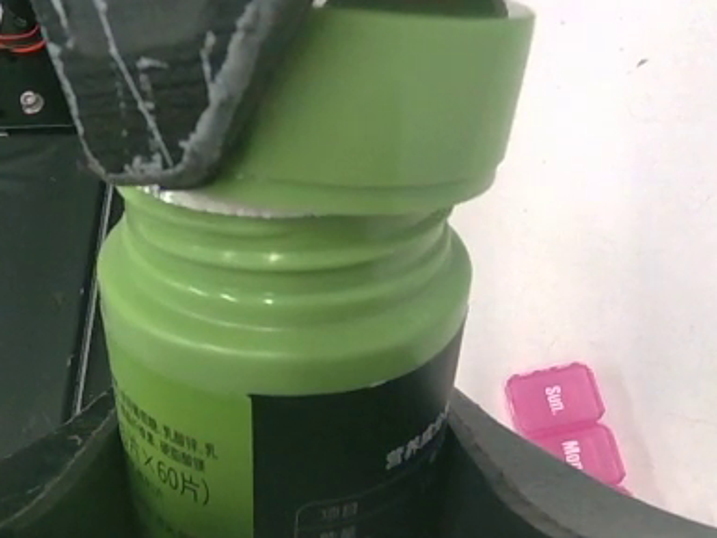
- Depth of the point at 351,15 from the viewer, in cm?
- about 6.3 cm
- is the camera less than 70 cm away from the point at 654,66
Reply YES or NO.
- YES
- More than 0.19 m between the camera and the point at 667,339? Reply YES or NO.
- YES
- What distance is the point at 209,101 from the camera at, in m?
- about 0.058 m
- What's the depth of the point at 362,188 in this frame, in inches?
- about 2.8 in
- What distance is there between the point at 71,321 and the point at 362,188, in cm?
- about 34.7 cm
